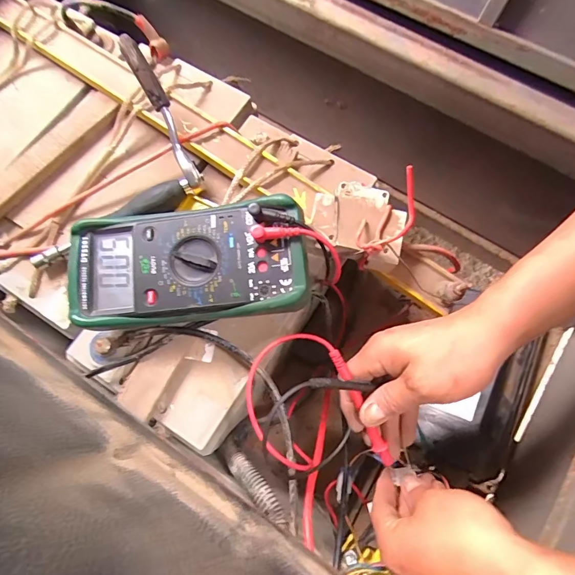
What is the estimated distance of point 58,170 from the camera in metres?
0.420

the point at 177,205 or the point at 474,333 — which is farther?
the point at 177,205

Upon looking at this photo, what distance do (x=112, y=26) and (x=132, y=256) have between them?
337 millimetres

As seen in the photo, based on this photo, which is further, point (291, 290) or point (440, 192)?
point (440, 192)

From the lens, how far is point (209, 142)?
403mm

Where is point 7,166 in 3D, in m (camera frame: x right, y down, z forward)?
(-0.300, -0.130, 0.420)

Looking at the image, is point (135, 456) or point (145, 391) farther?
point (145, 391)

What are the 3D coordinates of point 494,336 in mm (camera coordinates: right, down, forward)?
(148, 35, 281)

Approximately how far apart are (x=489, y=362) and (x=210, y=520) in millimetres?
215

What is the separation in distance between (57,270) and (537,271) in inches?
16.54

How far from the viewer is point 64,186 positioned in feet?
1.400

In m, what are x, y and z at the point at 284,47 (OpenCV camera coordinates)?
(-0.004, -0.272, 0.444)

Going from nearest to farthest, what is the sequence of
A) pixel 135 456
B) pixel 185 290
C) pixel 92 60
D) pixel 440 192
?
pixel 135 456
pixel 185 290
pixel 92 60
pixel 440 192

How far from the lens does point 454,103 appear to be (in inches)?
14.12

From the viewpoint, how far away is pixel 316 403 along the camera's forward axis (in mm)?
532

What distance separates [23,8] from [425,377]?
621mm

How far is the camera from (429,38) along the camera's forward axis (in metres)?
0.359

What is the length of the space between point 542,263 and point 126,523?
295mm

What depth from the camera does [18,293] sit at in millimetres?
388

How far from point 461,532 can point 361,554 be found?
0.550 feet

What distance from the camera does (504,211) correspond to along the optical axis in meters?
0.617

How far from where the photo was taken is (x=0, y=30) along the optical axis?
495mm

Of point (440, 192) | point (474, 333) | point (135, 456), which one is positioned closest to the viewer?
point (135, 456)
